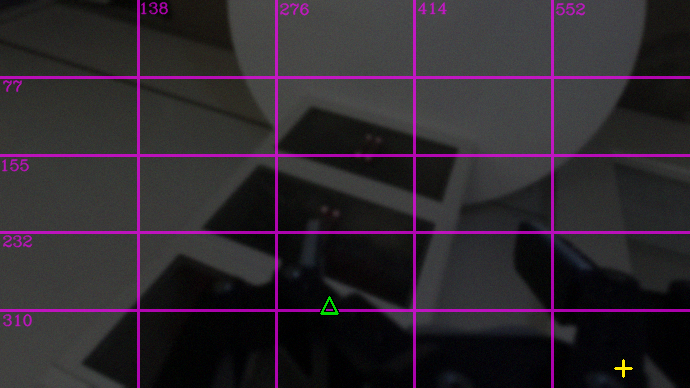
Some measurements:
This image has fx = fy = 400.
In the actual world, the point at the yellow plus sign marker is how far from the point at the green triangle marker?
62 millimeters.
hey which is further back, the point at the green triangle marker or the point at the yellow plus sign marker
The point at the green triangle marker.
